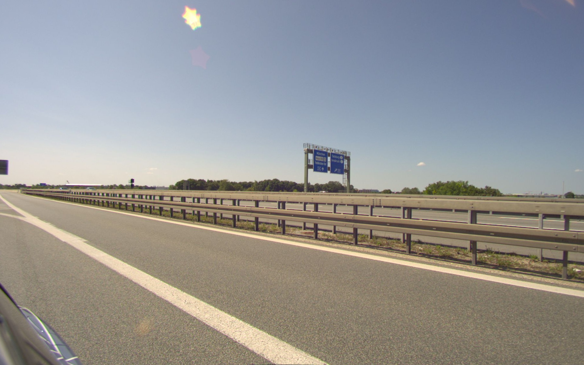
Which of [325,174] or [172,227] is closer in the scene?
[172,227]

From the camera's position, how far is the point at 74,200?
102ft

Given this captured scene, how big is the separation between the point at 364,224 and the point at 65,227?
1109 cm

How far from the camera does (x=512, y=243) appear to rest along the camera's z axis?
17.1 feet

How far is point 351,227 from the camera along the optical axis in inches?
292

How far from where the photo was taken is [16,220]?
550 inches

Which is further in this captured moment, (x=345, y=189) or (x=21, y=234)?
(x=345, y=189)

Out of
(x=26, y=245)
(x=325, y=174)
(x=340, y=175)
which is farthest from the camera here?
(x=340, y=175)

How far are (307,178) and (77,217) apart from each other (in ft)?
145

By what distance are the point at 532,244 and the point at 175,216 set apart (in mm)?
16015

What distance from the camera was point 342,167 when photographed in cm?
6525

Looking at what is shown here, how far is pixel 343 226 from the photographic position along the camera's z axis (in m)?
7.63

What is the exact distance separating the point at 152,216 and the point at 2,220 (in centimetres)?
636

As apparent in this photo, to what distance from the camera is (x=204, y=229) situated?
10402 mm

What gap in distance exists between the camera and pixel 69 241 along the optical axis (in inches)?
325

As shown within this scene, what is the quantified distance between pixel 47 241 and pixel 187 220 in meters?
6.48

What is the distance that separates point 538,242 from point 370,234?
5.89 metres

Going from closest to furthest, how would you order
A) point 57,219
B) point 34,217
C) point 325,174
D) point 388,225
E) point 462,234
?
1. point 462,234
2. point 388,225
3. point 57,219
4. point 34,217
5. point 325,174

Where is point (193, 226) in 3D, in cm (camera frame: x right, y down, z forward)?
(-348, 163, 1120)

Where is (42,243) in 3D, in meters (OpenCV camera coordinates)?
(-6.46, 1.59, 7.99)

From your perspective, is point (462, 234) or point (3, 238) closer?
point (462, 234)

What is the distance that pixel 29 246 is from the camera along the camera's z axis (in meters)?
7.59

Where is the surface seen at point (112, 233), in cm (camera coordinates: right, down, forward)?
(-567, 164, 981)
